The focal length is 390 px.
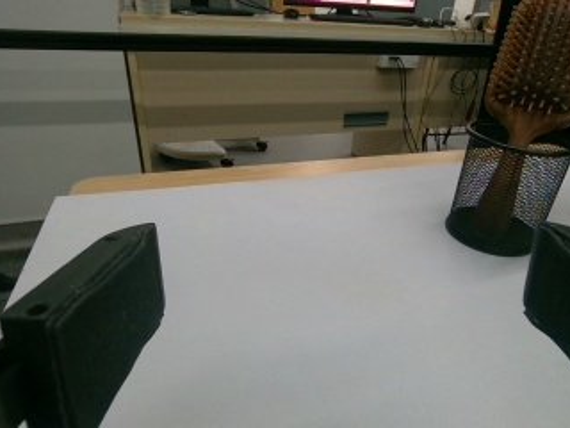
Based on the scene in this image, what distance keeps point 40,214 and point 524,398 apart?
153.2 cm

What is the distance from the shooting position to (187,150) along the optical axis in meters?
1.942

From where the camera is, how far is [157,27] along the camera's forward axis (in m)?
1.199

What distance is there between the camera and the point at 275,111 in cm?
150.3

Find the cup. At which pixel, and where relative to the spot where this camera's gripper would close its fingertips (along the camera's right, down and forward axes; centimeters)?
(508, 189), offset (17.0, -2.7, 19.6)

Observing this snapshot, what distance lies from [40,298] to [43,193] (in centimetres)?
150.4

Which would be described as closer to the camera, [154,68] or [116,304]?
[116,304]

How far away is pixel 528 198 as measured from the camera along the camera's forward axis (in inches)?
12.11

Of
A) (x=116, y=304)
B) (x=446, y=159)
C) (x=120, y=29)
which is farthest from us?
(x=120, y=29)

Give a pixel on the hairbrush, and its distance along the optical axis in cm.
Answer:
(551, 61), 31.9 cm

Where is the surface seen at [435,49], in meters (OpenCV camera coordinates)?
(0.489, -0.535, 1.229)

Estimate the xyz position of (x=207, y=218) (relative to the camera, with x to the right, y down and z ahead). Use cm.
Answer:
(-7.3, 0.4, 37.3)

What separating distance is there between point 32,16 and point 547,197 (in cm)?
132.7

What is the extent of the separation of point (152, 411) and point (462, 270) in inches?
9.78

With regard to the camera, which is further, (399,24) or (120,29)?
(399,24)

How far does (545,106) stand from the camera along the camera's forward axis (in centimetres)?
32.3

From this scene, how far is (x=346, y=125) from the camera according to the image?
161.9 centimetres

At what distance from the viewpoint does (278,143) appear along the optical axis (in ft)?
7.783

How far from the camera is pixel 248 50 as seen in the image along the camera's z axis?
1051 millimetres
